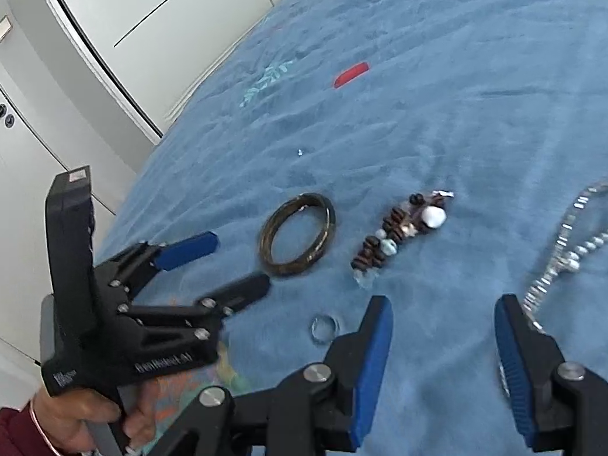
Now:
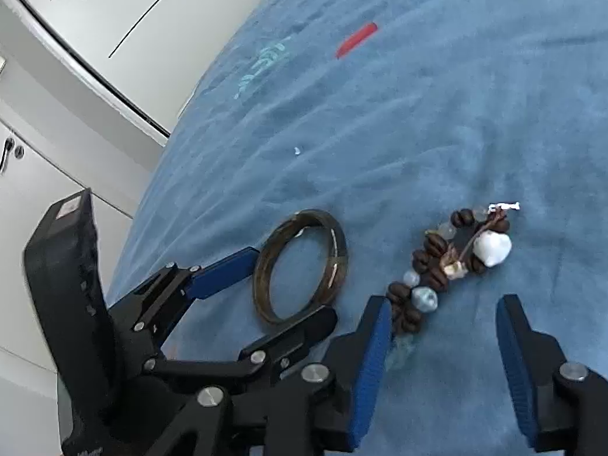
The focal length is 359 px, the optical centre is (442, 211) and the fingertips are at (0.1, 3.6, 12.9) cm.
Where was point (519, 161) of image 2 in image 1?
[455, 167]
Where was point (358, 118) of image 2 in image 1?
[349, 133]
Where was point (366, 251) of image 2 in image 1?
[350, 219]
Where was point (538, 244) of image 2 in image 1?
[461, 216]
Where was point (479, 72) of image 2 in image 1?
[437, 110]
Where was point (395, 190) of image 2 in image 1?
[373, 182]
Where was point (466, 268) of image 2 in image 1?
[416, 229]
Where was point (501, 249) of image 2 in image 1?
[438, 217]
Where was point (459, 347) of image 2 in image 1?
[407, 274]
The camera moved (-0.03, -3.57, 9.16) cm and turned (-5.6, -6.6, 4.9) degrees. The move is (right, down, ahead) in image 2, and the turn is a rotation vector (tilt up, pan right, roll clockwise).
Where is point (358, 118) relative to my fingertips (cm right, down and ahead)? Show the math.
Same point in image 1: (349, 133)
Lens distortion: small
Corrected for the turn = (349, 133) rotated by (5.6, 6.6, -4.9) degrees = (382, 104)
Disparity in x = 382 - 358 = 24 px
Pixels from centre = 382 - 442 = -60 px
Depth = (focal length × move right - pixels from centre × move ahead) / disparity = (359 × (-0.03) - (-60) × 9.16) / 24 = (-10.77 - (-549.6)) / 24 = 538.83 / 24 = 22.5 cm
Right of the camera ≈ -5.5 cm
Down from the camera ≈ -6.1 cm
Offset = (right, down, depth) - fingertips = (-5.5, -6.1, 22.5) - (0.1, 3.6, 12.9) = (-5.6, -9.7, 9.6) cm
Between the fingers? no
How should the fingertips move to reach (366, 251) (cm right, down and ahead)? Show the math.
Same point in image 1: (350, 219)
Lens distortion: small
Corrected for the turn = (350, 219) rotated by (5.6, 6.6, -4.9) degrees = (392, 190)
Disparity in y = 190 - 251 = -61 px
Pixels from centre = 190 - 211 = -21 px
Depth = (focal length × move down - pixels from centre × move ahead) / disparity = (359 × (-3.57) - (-21) × 9.16) / (-61) = (-1281.63 - (-192.36)) / (-61) = -1089.27 / (-61) = 17.9 cm
Right of the camera ≈ -3.9 cm
Down from the camera ≈ 2.1 cm
Offset = (right, down, depth) - fingertips = (-3.9, 2.1, 17.9) - (0.1, 3.6, 12.9) = (-4.0, -1.5, 5.0) cm
Between the fingers? no
